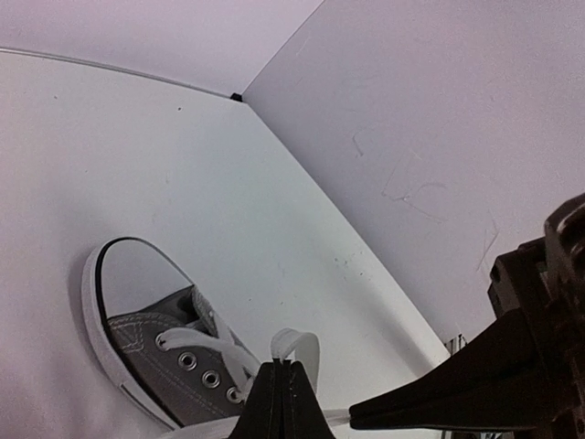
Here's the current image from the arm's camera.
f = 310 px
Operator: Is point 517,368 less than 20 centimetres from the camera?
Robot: Yes.
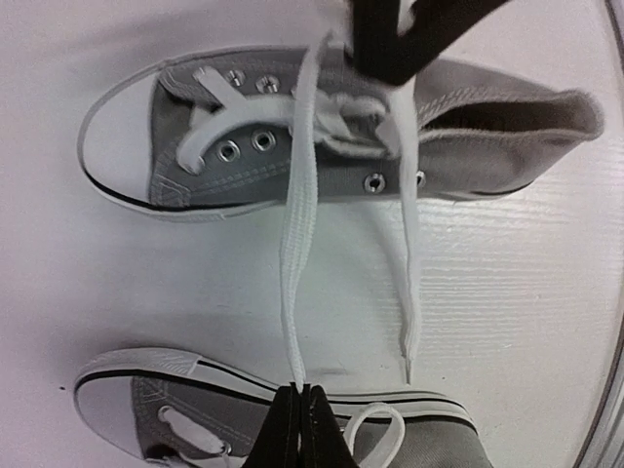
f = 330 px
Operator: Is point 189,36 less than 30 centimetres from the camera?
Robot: Yes.
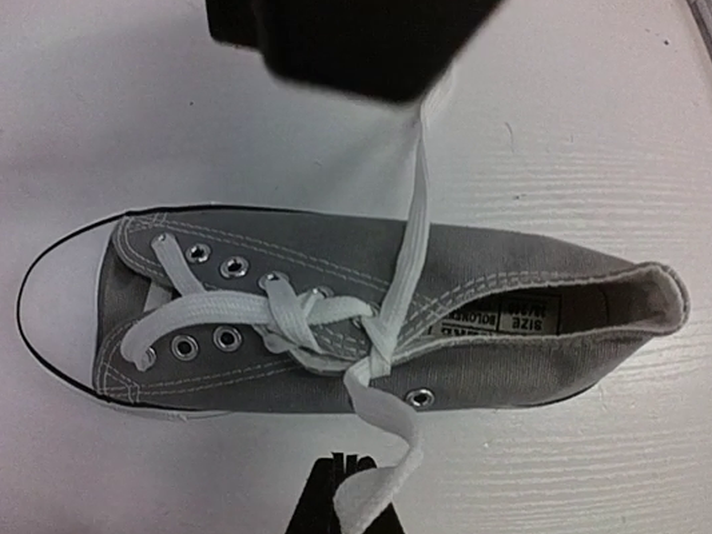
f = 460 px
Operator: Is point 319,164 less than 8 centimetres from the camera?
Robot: No.
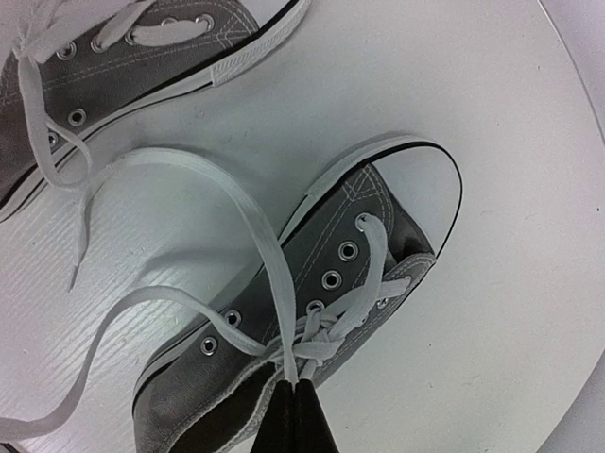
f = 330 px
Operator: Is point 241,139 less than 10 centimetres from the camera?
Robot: No.
